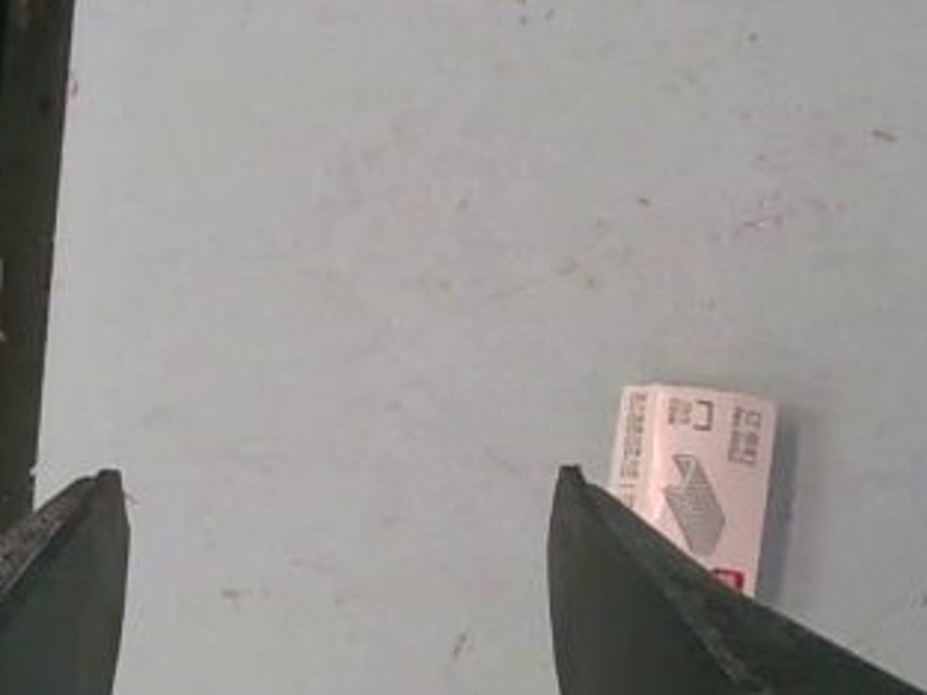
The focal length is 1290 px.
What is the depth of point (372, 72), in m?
0.349
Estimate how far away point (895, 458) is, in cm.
31.3
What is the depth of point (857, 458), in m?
0.314
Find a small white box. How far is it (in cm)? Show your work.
Pixel: (690, 470)
Edge pixels: (609, 478), (768, 497)
Span in the image = sqrt((768 - 609)^2 + (497 - 478)^2) = 160 px
Physical span: about 3.7 cm
Depth = focal length * physical span / span in the image = 1290 * 3.7 / 160 = 29.8 cm
